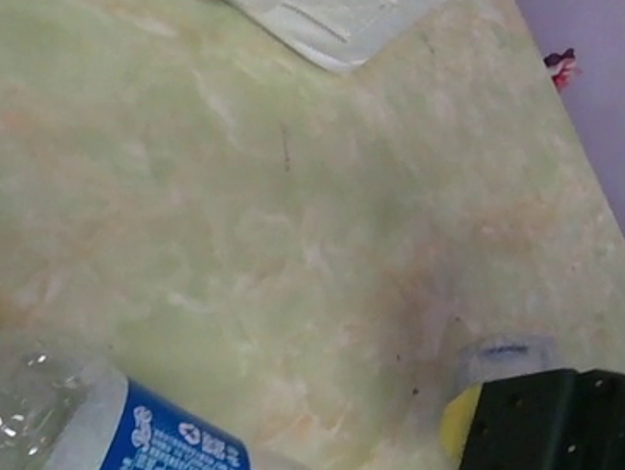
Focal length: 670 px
Q: Measure the straight-line distance from the surface at x=353, y=458 to the surface at x=40, y=172.
A: about 0.172 m
Q: What depth does the camera see the surface at x=72, y=141 at?
A: about 0.251 m
Q: From this vantage point, how far off is the surface at x=416, y=150?
A: about 0.413 m
Q: distance camera the surface at x=353, y=458
A: about 0.287 m
Q: Distance of the surface at x=168, y=355 from the lens?
A: about 0.245 m
Q: Could you estimate how far the surface at x=350, y=179 is from the camera?
A: about 0.358 m
Q: Of the surface at x=379, y=338 and the surface at x=40, y=172, which is a longer way from the camera?
A: the surface at x=379, y=338
